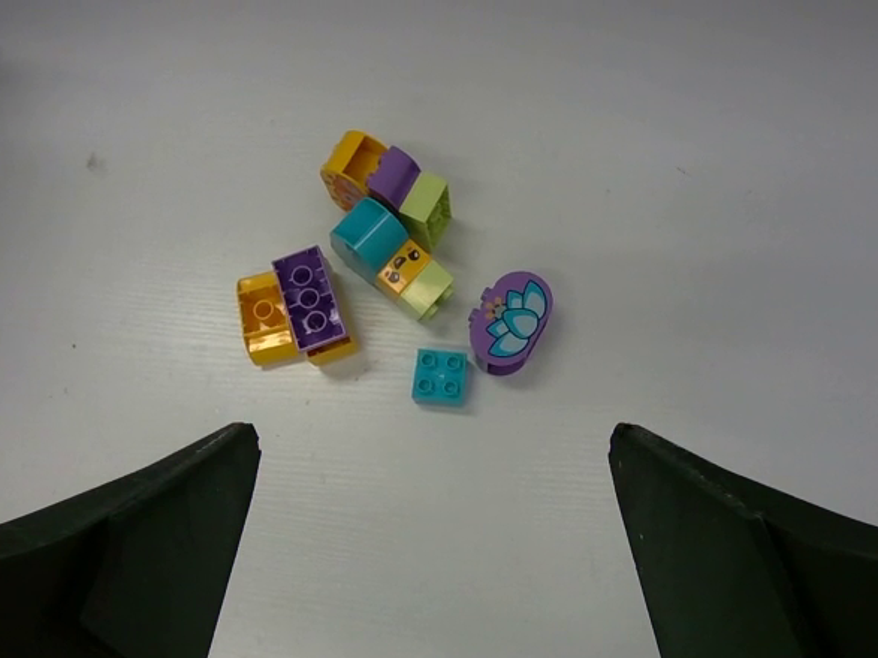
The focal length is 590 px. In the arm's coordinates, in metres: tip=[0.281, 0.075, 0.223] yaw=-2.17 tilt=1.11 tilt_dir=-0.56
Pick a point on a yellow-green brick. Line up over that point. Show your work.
Yellow-green brick: at (427, 210)
Going straight down, the gripper lands at: (463, 479)
Gap right in the picture ≈ -0.019 m
Gap up in the picture ≈ 0.160 m
Picture right, in the arm's axes = (cos(yaw), sin(yaw)) = (cos(-2.17), sin(-2.17)) = (-0.564, -0.826)
Picture up, in the arm's axes = (-sin(yaw), cos(yaw)) = (0.826, -0.564)
Move = gap right × picture right + gap up × picture up = -0.019 × (-0.564, -0.826) + 0.160 × (0.826, -0.564) = (0.143, -0.075) m
Goal = tip + move = (0.281, 0.075) + (0.143, -0.075) = (0.424, 0.000) m
Distance to move = √(0.143² + (-0.075)²) = 0.161 m
Already lined up (within 0.02 m)? 0.161 ≥ 0.02, so no
